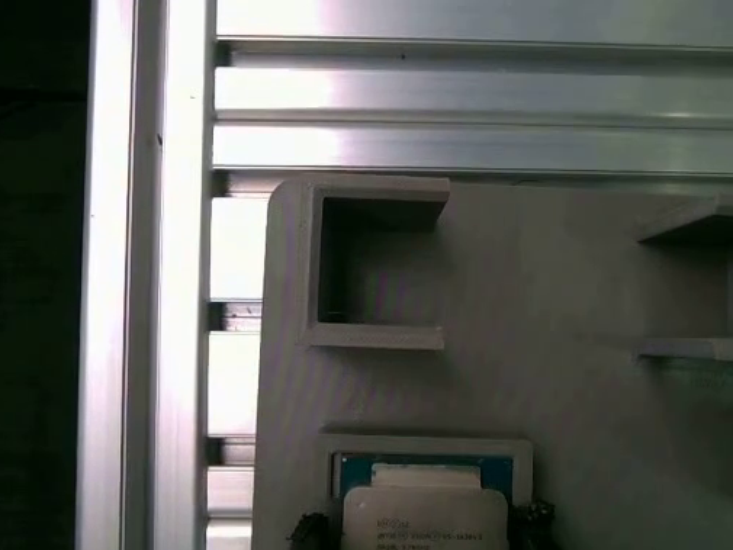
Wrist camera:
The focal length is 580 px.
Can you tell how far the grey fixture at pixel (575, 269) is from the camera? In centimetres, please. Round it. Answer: Close to 17 centimetres.
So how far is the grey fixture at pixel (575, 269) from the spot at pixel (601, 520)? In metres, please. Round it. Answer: Estimated: 0.07 metres.
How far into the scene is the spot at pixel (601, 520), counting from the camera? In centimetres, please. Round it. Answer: Its depth is about 16 centimetres.
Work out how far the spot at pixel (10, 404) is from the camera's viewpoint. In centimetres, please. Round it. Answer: The spot at pixel (10, 404) sits about 99 centimetres away.
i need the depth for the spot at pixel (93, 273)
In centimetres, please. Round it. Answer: I'd say 17 centimetres.
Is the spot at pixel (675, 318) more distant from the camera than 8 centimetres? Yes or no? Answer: Yes
